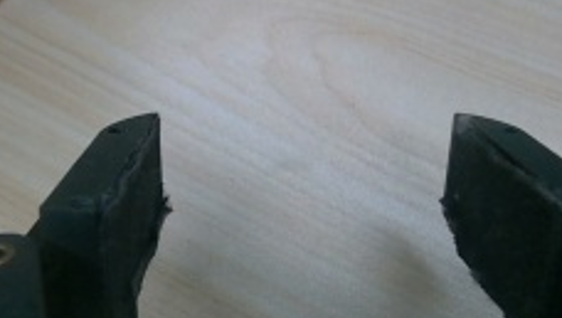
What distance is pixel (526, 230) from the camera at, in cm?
Around 7.6 centimeters
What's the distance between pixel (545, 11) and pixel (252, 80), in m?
Around 0.086 meters
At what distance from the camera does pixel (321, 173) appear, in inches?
Around 5.0 inches
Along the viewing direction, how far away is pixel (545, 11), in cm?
Around 15.0 centimeters
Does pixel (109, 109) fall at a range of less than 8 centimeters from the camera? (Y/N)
N
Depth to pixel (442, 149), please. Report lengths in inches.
Around 5.1 inches
